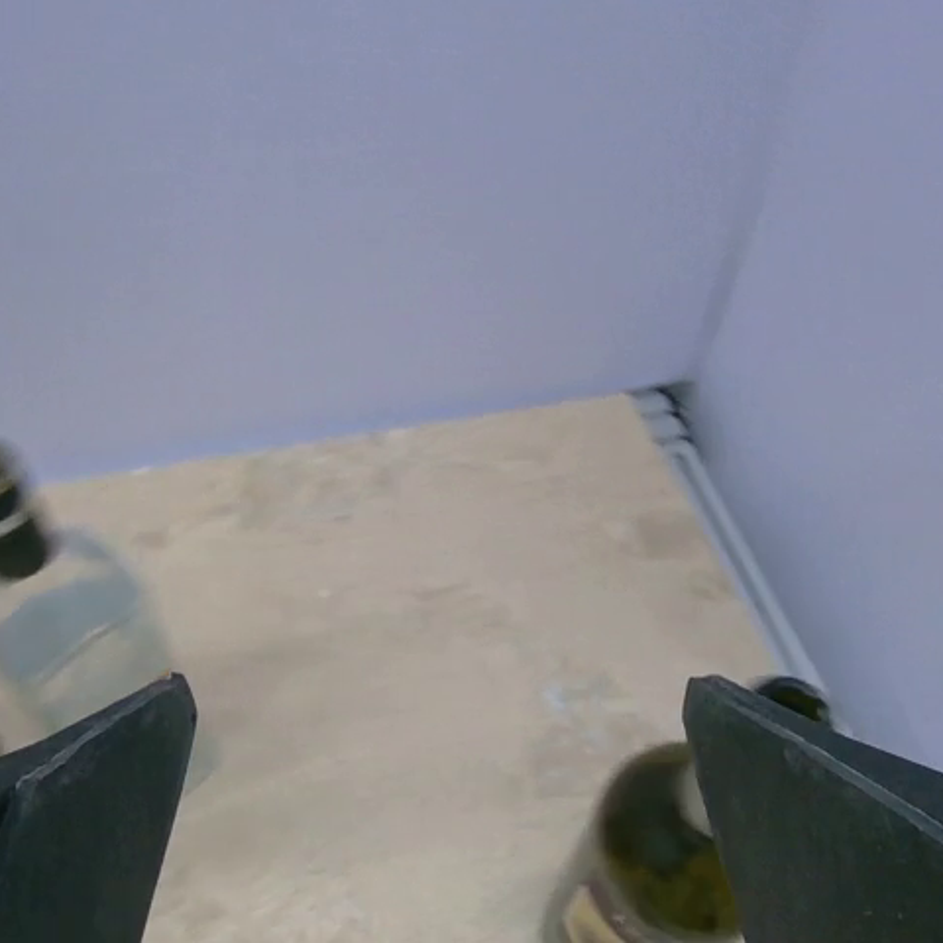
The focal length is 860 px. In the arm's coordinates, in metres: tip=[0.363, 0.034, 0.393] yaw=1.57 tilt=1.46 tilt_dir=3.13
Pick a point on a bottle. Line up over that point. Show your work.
Bottle: pixel (57, 617)
Where the gripper would land: below the image
Offset right in the image ≈ -0.153 m
Offset up in the image ≈ 0.122 m
Image right, in the arm's axes = (cos(yaw), sin(yaw)) = (cos(1.57), sin(1.57)) = (0.001, 1.000)
Image up, in the arm's axes = (-sin(yaw), cos(yaw)) = (-1.000, 0.001)
Move = offset right × image right + offset up × image up = -0.153 × (0.001, 1.000) + 0.122 × (-1.000, 0.001) = (-0.122, -0.153) m
Goal = tip + move = (0.363, 0.034) + (-0.122, -0.153) = (0.241, -0.119) m
Length of the move = √((-0.122)² + (-0.153)²) = 0.196 m
Lined up before moving (within 0.02 m)? 0.196 ≥ 0.02, so no
